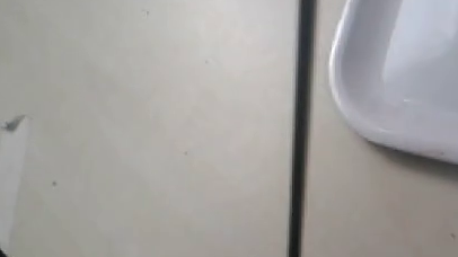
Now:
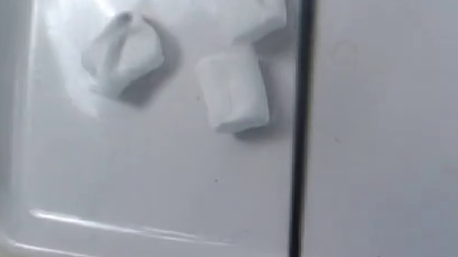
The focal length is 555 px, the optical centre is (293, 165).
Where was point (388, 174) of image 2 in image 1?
out of view
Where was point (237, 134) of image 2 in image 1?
out of view
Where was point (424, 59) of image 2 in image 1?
out of view
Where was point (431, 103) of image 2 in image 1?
out of view
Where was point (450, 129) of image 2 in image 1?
out of view
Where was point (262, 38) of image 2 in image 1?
out of view
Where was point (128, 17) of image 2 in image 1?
out of view
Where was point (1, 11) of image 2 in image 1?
out of view
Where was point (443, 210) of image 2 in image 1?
out of view
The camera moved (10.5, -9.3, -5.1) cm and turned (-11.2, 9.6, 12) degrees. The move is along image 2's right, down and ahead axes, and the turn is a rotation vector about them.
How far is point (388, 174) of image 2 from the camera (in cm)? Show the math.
Match in image 1: out of view, so can't triangulate
Estimated depth ≈ 20.8 cm
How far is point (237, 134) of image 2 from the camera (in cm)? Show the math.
Match in image 1: out of view, so can't triangulate
Estimated depth ≈ 22.3 cm
